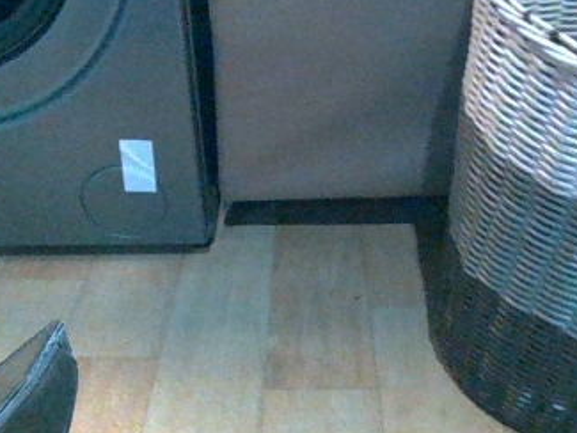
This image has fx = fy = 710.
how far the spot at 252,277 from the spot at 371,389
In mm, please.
approx 232 mm
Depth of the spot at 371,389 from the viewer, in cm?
That's 78.5 cm.
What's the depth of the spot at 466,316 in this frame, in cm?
Roughly 72.9 cm.
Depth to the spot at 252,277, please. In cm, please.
It's 93.7 cm away.
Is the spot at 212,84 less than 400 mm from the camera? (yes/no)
no
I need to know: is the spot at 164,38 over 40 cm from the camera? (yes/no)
yes
